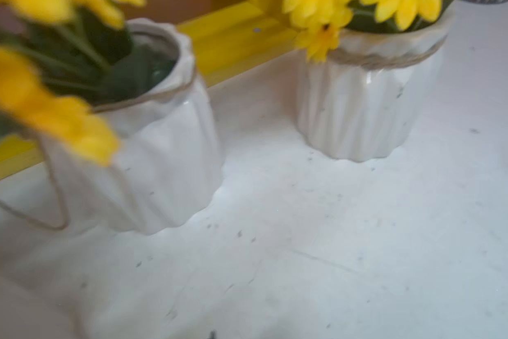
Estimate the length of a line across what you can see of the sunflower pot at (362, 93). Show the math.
Real span ~ 7.6 cm
Edges: (367, 33), (393, 149)
Apparent span = sqrt((393 - 367)**2 + (149 - 33)**2) = 119 px
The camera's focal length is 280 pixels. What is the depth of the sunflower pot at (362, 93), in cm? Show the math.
Distance from the camera = focal length * real span / apparent span = 280 * 7.6 / 119 = 17.9 cm
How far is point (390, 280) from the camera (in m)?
0.150
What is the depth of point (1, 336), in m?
0.091
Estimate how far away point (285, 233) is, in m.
0.168
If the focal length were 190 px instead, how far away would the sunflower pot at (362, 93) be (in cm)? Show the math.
Distance from the camera = focal length * real span / apparent span = 190 * 7.6 / 119 = 12.1 cm
